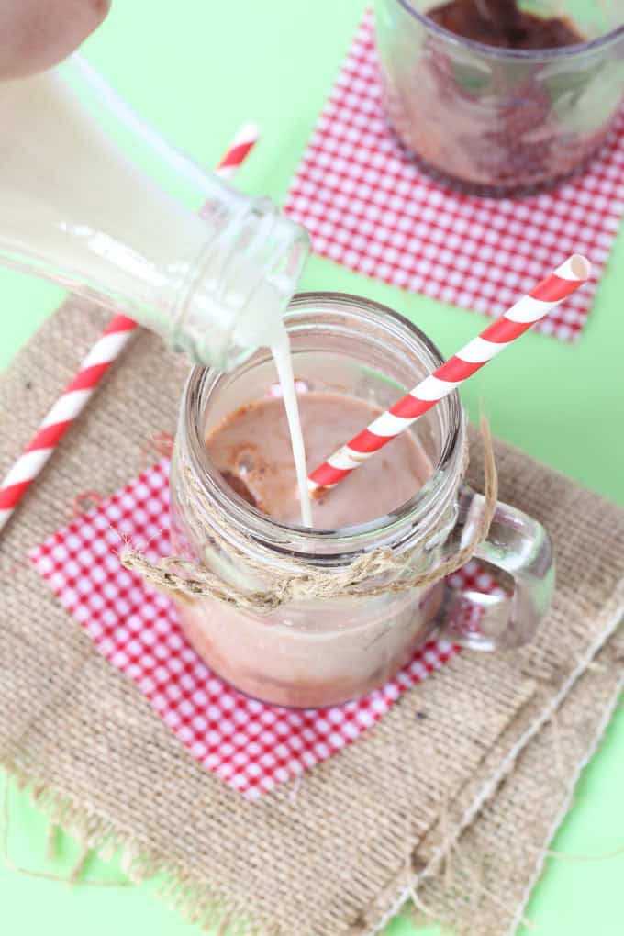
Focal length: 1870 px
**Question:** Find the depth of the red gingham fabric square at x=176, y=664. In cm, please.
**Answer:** 60.7

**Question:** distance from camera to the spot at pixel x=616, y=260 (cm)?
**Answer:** 68.8

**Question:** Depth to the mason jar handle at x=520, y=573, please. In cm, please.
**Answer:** 54.2

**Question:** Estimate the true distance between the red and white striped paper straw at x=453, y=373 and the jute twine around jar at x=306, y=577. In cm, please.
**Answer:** 6.9

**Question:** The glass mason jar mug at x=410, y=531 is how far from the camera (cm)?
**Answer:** 50.0

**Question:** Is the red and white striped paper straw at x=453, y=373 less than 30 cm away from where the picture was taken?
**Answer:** No.

